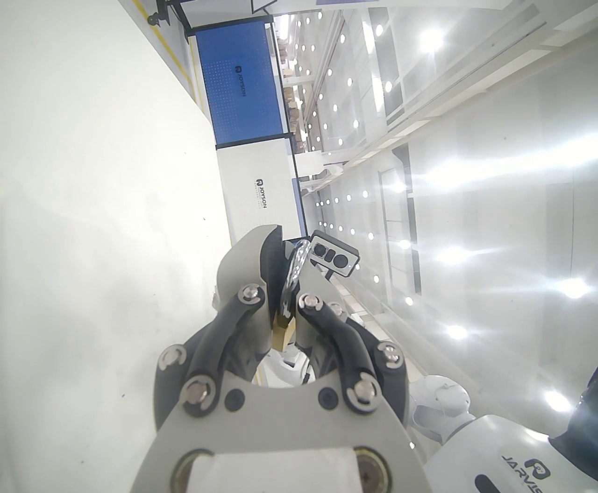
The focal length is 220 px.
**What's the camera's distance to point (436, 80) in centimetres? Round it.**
358

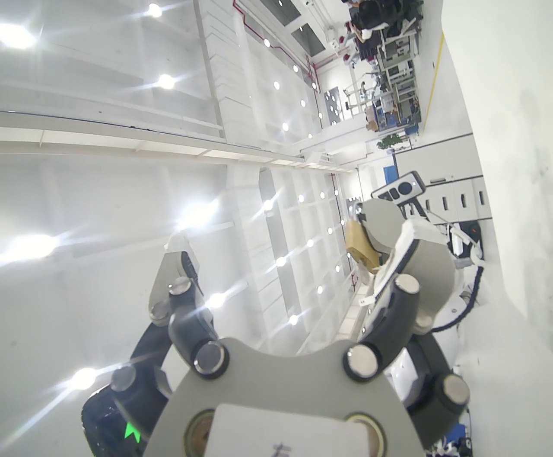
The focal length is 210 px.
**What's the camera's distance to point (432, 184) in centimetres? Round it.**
161

